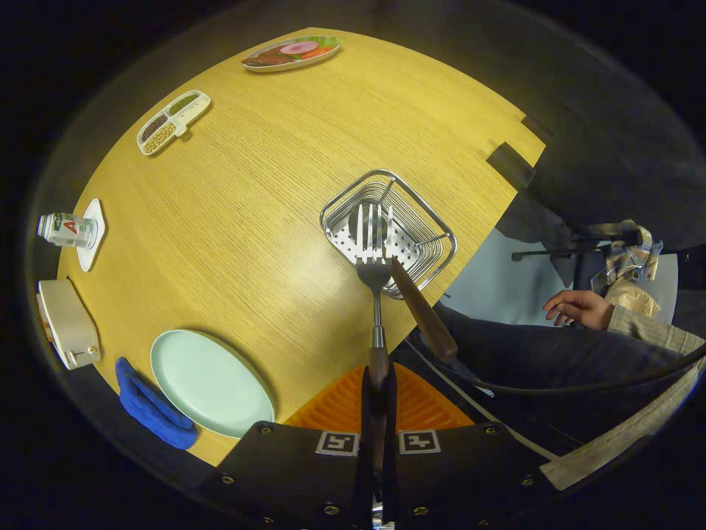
I need to know which is nearer the camera, the pale green plate near (210, 381) or the metal fork near (375, 277). Tell me briefly. Looks like the metal fork.
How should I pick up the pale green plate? Grip it by the rim, keeping it level.
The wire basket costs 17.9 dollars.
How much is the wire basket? 17.9 dollars
Estimate the camera's range to the point at (248, 186). Tell me briefly. About 0.272 meters.
distance camera the point at (435, 133)
Tell me briefly. Estimated at 0.295 meters.
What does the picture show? It shows a gripper holding a fork over a wooden table set with kitchen items and food.
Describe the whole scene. A gripper holds a fork with a dark handle above a wooden table, near a wire basket. Around the table are a pale green plate, a blue cloth item, a cream-coloured appliance, a small bottle and dishes of food. A person's hand is visible on the right.
Give the 3D distance separating the point at (435, 133) and the metal fork near (375, 277). Tell me briefly. Around 0.297 meters.
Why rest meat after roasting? Resting helps the meat keep its juices when it is cut.
